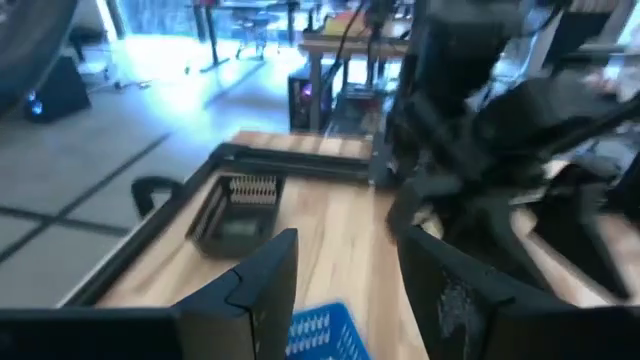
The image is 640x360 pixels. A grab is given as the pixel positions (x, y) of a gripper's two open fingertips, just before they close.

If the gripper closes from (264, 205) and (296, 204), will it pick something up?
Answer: Yes

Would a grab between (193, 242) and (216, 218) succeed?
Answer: No

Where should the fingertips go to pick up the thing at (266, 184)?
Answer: [[190, 219], [226, 223]]

